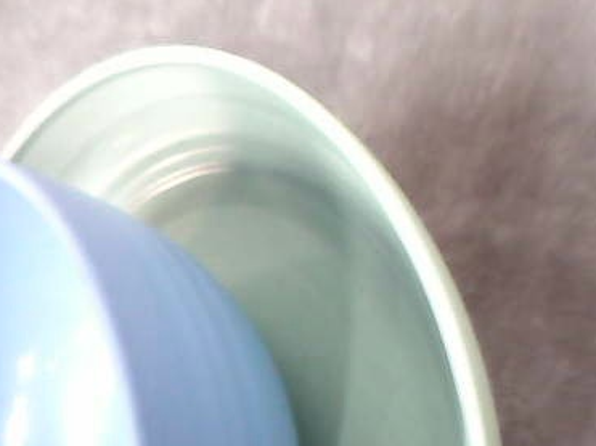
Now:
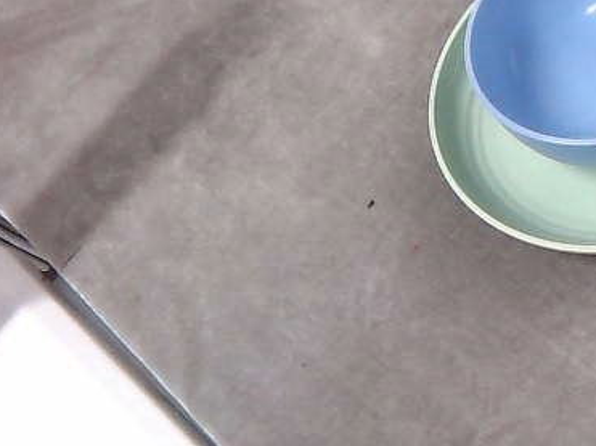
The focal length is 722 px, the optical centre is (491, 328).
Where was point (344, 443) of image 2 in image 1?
out of view
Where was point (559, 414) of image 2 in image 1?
out of view
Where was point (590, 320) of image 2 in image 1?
out of view
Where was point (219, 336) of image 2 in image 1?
out of view
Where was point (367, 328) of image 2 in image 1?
out of view
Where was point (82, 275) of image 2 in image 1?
out of view
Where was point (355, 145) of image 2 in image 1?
out of view
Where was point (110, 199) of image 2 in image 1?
out of view
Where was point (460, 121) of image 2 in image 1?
out of view
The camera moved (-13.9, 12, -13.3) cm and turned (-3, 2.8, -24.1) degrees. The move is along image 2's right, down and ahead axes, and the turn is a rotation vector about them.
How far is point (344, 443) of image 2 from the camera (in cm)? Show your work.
In image 1: out of view, so can't triangulate
Depth by eye ≈ 35.9 cm
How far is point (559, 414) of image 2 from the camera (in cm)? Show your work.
In image 1: out of view, so can't triangulate
Depth by eye ≈ 33.1 cm
